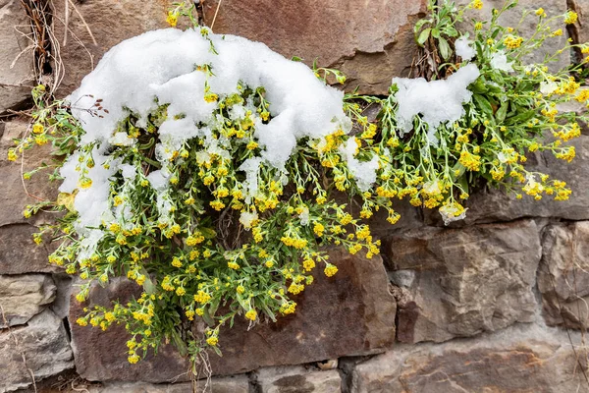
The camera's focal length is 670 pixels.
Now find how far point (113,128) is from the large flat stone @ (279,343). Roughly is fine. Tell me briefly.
Just about 0.33 m.
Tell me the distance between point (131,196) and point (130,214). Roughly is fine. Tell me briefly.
Roughly 0.02 m in a straight line.
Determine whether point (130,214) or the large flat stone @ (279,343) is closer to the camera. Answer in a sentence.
It's point (130,214).
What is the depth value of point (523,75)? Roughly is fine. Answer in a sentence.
It's about 0.76 m away.
